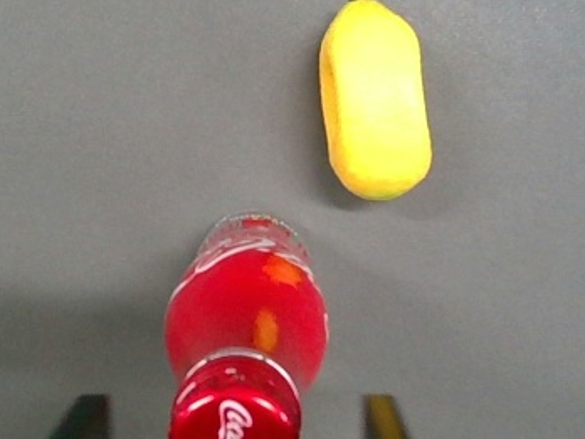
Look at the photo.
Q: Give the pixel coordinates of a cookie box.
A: no cookie box in this image
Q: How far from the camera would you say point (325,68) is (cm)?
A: approx. 28.1 centimetres
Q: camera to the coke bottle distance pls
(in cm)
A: approx. 14.4 centimetres
